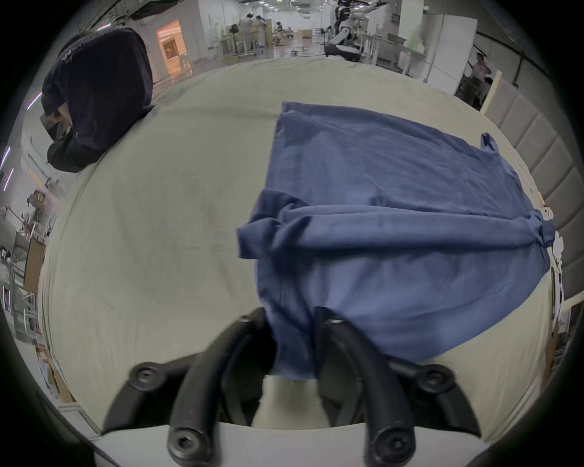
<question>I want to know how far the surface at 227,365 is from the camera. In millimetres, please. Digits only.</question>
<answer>63</answer>
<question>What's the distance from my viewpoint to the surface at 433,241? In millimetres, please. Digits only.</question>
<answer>141</answer>
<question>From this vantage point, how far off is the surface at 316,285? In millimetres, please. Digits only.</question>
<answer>144</answer>
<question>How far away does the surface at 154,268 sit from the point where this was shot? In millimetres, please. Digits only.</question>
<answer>122</answer>
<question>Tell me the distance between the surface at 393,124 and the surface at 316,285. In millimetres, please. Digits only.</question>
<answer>248</answer>
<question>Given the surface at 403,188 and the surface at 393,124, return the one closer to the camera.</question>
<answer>surface at 403,188</answer>
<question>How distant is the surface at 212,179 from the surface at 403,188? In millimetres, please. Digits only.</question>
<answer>199</answer>
